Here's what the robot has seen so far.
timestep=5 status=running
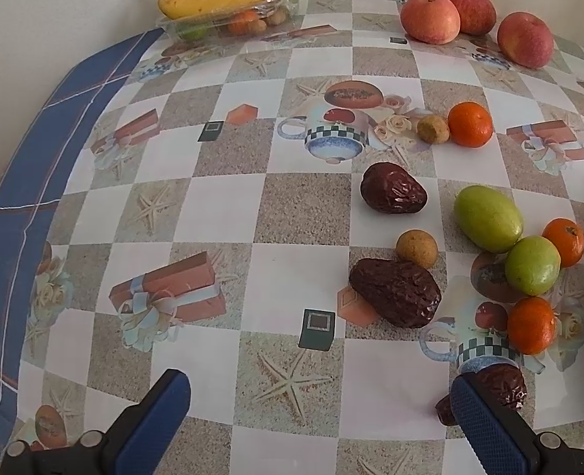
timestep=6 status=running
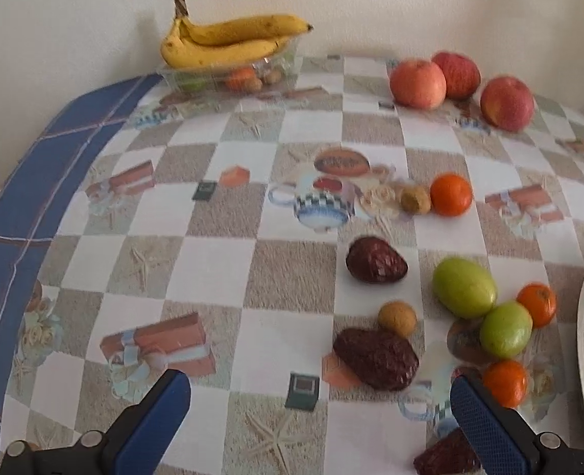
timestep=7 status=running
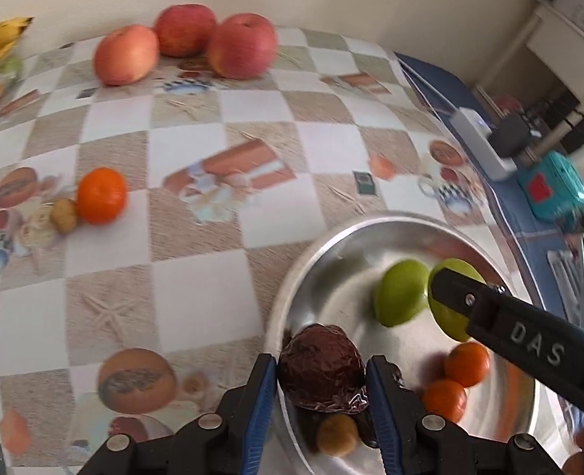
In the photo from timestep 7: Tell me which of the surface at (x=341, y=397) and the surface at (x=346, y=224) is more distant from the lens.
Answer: surface at (x=346, y=224)
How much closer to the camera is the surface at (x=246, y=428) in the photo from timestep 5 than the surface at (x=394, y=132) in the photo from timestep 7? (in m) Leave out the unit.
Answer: 0.150
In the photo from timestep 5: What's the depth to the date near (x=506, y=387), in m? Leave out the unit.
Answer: 0.122
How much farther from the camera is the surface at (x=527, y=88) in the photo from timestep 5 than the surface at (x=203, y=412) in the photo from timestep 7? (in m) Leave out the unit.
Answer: 0.089
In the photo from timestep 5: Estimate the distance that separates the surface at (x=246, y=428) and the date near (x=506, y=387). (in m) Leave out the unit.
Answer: 0.153
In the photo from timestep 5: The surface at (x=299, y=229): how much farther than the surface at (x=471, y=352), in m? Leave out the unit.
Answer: 0.055
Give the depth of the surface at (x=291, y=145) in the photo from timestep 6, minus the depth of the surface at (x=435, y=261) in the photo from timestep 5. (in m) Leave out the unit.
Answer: 0.126
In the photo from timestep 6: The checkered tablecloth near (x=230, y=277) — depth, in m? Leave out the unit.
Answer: 0.235
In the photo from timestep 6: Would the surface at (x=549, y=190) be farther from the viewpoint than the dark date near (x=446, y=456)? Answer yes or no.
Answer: Yes
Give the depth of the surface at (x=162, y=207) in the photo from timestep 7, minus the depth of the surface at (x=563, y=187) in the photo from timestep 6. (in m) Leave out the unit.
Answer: -0.049
